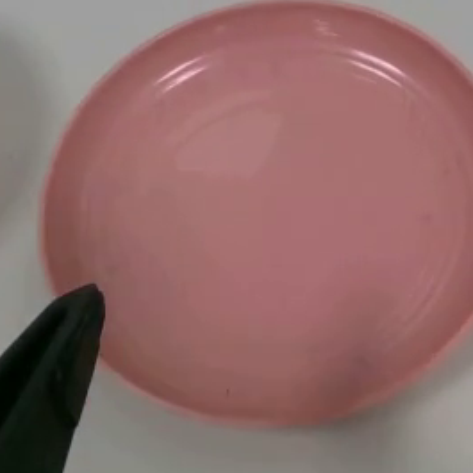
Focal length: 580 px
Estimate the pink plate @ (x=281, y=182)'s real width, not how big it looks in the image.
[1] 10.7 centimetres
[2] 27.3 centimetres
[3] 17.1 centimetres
[3] 17.1 centimetres

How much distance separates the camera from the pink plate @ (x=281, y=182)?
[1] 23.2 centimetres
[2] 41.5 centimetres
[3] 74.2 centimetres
[1] 23.2 centimetres

